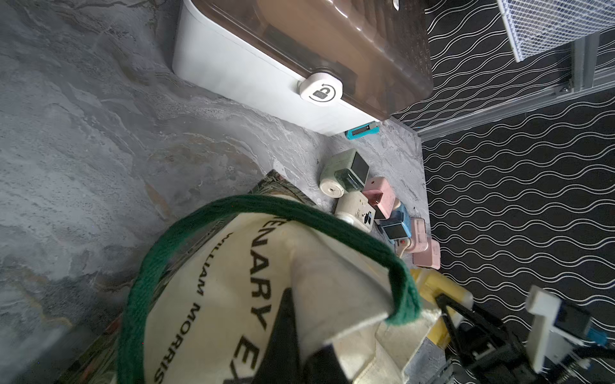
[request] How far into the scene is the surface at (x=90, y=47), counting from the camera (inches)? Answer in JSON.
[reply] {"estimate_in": 9.3}
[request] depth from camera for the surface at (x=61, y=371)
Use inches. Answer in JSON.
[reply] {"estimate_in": 7.5}
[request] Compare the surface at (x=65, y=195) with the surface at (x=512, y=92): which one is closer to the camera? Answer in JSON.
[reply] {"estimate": "surface at (x=65, y=195)"}
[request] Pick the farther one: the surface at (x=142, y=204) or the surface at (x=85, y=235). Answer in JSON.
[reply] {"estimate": "surface at (x=142, y=204)"}
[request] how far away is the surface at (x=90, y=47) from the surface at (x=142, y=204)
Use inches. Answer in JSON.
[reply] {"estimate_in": 6.7}
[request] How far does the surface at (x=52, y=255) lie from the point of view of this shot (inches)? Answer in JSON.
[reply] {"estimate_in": 7.8}
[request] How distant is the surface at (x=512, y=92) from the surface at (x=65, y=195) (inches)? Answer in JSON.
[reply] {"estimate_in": 38.6}
